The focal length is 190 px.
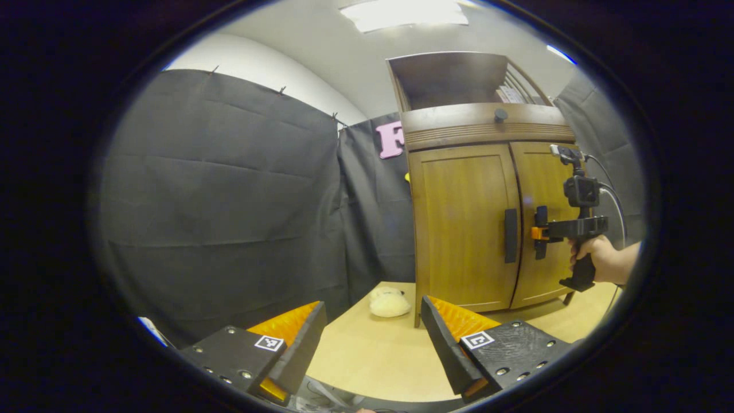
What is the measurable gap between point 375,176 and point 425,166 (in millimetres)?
992

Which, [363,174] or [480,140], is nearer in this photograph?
[480,140]

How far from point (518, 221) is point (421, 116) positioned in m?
0.376

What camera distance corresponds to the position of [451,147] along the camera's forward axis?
0.375 meters

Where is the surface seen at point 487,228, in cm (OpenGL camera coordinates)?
(25.9, -4.7, -33.2)

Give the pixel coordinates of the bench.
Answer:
(378, 355)

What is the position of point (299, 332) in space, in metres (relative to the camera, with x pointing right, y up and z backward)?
(-0.043, -0.090, -0.087)

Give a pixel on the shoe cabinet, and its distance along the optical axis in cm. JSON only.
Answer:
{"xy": [476, 212], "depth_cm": 34.5}

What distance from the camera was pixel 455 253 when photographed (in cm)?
36.2

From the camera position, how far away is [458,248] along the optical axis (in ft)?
1.178

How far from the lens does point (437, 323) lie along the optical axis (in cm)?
9.3

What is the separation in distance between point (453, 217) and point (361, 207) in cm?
106.0

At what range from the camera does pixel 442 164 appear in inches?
15.04

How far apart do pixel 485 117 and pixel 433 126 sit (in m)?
0.146

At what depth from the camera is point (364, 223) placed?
1.386m

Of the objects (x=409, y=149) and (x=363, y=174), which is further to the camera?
(x=363, y=174)

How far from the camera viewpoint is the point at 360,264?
4.579 ft

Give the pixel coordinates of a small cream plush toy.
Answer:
(389,302)

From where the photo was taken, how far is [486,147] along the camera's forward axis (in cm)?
33.4
